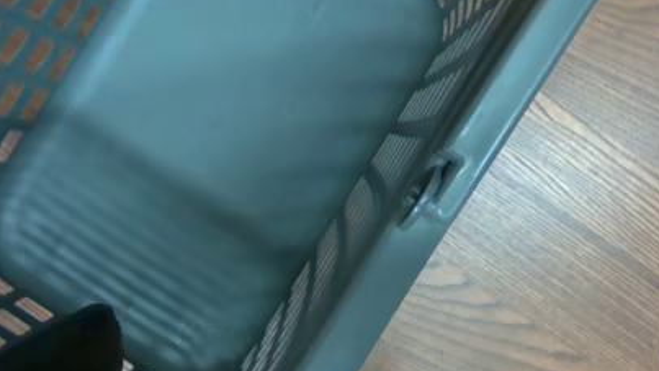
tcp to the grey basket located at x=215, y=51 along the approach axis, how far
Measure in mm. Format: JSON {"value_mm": 337}
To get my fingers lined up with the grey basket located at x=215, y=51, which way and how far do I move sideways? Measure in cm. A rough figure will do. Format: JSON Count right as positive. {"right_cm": -14}
